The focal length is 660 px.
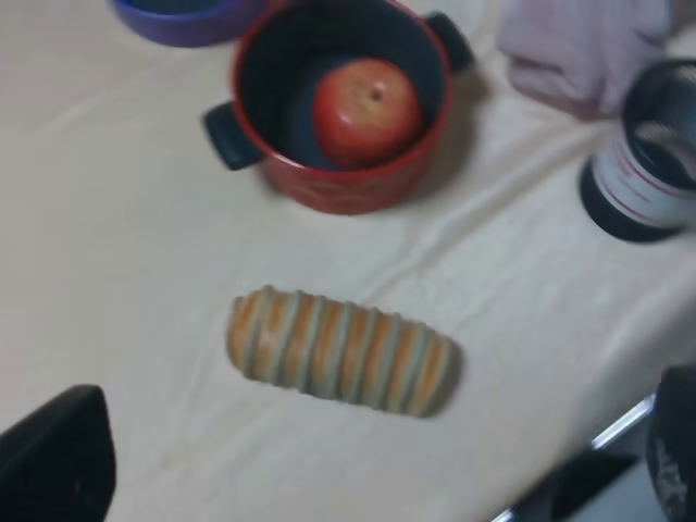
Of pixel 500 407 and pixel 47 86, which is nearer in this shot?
pixel 500 407

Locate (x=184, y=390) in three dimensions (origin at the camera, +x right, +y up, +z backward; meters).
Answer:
(-0.108, -0.089, -0.441)

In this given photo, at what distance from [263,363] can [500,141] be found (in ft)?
0.806

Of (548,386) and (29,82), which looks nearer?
(548,386)

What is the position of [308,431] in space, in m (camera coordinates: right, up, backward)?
(-0.025, -0.113, -0.432)

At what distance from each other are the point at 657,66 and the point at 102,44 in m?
0.411

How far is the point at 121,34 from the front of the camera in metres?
0.536

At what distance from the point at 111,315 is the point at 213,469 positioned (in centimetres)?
12.7

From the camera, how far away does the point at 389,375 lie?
40.6 centimetres

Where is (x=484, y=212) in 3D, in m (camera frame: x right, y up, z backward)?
(0.100, 0.033, -0.484)

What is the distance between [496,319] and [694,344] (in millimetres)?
133

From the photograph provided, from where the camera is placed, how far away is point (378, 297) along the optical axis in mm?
462

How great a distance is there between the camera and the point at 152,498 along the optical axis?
0.418m

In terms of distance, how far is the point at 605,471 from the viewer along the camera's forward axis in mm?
423

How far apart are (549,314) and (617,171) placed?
0.106 metres

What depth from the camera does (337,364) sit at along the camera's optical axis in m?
0.406

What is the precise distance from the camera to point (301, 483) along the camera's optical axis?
421 millimetres

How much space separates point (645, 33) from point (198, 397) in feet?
1.276

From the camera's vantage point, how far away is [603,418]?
0.435 meters

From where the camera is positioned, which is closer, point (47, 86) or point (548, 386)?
point (548, 386)

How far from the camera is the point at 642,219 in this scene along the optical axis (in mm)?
454
